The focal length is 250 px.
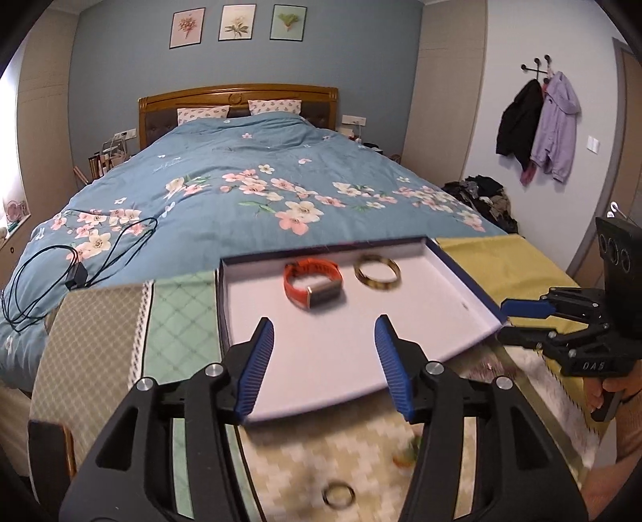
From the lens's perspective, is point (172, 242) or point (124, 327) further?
point (172, 242)

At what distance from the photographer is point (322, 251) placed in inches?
12.27

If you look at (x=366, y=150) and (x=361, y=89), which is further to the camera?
(x=361, y=89)

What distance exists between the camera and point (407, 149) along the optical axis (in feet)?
8.040

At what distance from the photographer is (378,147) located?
7.811ft

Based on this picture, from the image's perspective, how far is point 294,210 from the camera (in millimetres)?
580

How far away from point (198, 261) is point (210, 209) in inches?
6.22

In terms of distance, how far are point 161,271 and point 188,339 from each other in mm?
227

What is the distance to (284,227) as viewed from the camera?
504 millimetres

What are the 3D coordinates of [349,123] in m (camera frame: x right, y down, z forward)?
(0.256, -1.341, 2.182)

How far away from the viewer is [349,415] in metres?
0.170

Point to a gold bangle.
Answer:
(377,272)

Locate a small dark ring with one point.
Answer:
(339, 496)

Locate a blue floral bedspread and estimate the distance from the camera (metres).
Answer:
(261, 169), 0.818 metres

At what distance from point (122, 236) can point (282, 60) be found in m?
2.039

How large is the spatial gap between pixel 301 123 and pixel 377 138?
3.354ft

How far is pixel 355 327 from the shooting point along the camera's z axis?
247 mm

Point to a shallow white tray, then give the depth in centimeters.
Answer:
(461, 304), 28.7 centimeters

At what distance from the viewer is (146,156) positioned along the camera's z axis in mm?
1071

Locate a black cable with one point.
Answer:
[78,276]

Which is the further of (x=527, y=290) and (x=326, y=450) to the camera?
(x=527, y=290)

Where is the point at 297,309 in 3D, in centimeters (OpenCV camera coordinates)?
(-2.8, 5.4, 25.7)

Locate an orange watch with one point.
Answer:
(313, 281)
